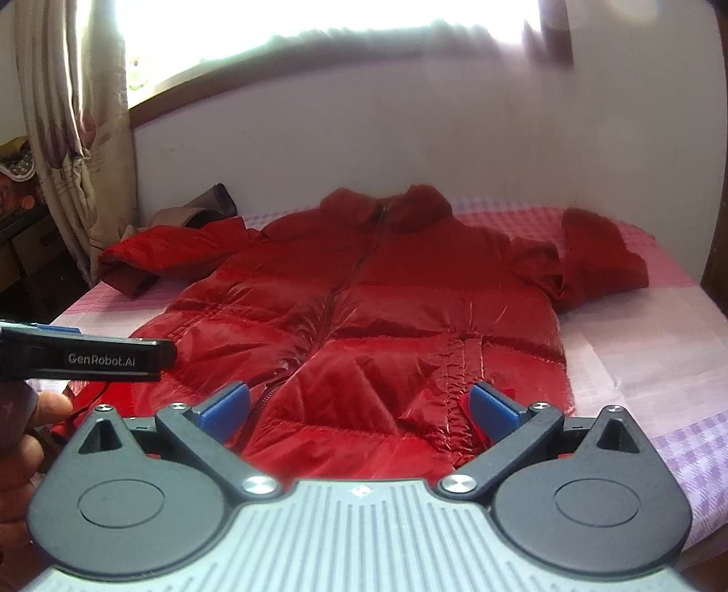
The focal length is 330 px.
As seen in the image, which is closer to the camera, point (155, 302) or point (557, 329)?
point (557, 329)

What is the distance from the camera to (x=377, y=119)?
0.623m

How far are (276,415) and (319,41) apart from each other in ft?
2.287

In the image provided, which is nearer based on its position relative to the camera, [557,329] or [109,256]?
[557,329]

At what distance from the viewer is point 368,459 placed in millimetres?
195

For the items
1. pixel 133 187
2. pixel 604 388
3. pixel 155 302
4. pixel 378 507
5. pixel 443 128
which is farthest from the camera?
pixel 133 187

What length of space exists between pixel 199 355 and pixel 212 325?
4.2 cm

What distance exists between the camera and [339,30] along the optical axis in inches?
20.53

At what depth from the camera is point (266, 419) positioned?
234mm

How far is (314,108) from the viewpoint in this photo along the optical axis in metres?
0.628

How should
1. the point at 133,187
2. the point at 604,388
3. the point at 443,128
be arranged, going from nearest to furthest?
the point at 604,388
the point at 443,128
the point at 133,187

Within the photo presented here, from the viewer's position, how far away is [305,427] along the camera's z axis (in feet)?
0.744

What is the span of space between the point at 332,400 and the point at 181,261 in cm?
37.1

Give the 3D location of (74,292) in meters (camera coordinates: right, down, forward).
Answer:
(-0.983, -0.063, 0.869)

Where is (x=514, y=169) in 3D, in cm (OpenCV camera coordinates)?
(31.2, -28.9, 60.9)

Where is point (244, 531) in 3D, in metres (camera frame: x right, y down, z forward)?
(-0.018, 0.034, 0.043)

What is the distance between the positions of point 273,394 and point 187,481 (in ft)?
0.676

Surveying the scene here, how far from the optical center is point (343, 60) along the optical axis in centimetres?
56.0

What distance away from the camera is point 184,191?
2.583 ft

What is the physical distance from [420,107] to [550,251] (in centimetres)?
40.4

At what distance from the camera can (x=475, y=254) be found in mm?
410

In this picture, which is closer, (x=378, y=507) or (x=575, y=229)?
(x=378, y=507)

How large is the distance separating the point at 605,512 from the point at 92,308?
2.245 ft
